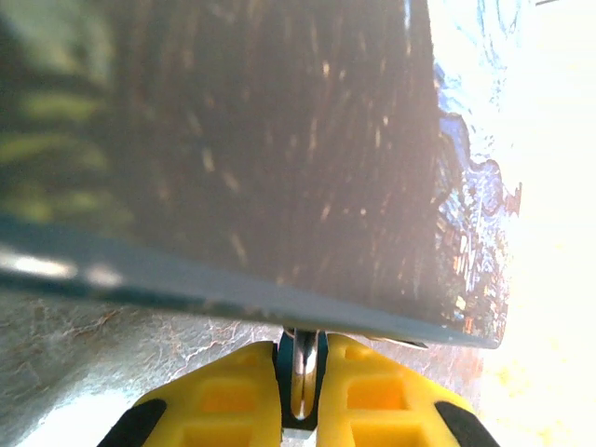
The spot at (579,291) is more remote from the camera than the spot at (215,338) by 0.400 meters.
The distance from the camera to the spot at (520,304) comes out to 0.564 meters.
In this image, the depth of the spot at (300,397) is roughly 0.076 meters.
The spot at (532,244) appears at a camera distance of 0.566 meters.
